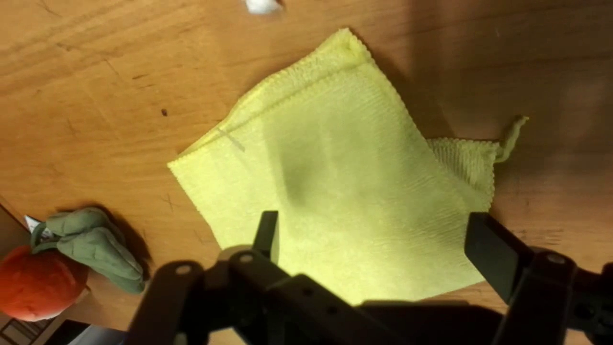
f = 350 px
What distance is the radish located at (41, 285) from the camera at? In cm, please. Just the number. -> 33.3
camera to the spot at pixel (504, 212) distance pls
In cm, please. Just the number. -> 18.4
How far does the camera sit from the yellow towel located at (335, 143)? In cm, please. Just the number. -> 17.3
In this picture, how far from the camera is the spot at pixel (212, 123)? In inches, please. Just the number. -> 8.3
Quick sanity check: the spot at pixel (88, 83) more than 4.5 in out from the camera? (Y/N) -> Y.
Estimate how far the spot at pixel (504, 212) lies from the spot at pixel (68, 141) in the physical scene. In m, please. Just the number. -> 0.299
